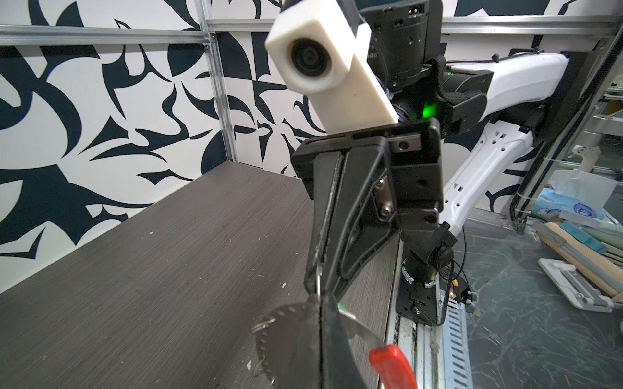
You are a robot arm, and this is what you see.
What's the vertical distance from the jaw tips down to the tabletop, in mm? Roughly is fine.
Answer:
310 millimetres
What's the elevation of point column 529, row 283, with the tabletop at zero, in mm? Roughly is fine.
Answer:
0 millimetres
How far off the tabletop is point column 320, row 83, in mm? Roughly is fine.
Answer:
386 millimetres
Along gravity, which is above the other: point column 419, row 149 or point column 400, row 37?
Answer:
Point column 400, row 37
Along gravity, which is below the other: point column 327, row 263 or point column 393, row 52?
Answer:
Point column 327, row 263
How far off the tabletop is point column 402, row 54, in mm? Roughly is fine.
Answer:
396 millimetres
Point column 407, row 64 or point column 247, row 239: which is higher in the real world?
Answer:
Point column 407, row 64
